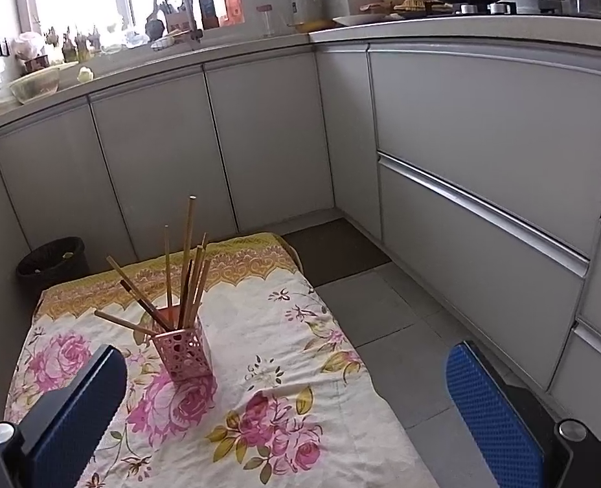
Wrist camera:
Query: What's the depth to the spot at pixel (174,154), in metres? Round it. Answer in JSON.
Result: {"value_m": 1.31}
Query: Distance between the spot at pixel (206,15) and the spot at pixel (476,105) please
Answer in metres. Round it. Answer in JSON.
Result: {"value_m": 1.43}
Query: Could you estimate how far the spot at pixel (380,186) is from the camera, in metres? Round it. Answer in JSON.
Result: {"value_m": 1.20}
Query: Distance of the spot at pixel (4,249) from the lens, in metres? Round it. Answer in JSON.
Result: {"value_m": 1.04}
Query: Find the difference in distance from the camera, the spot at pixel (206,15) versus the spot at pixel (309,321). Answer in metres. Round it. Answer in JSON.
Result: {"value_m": 0.92}
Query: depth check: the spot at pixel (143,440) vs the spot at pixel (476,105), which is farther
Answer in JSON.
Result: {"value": "spot at pixel (476,105)"}
